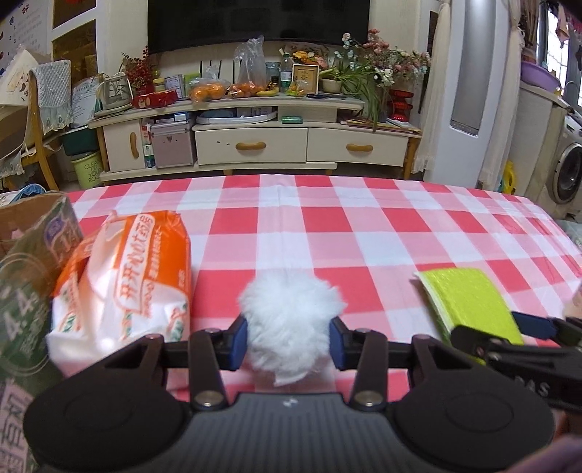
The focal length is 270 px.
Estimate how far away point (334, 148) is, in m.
1.168
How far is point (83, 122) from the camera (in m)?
1.052
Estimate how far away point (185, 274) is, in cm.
16.5
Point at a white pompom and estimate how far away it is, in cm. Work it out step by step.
Location: (290, 309)
Opposite edges: (268, 372), (302, 272)
Apparent size = √((302 − 268)² + (372 − 272)²) = 106 px
Real size ≈ 5.6 cm
Depth = focal length × real size / apparent size = 270 × 5.6 / 106 = 14.3 cm
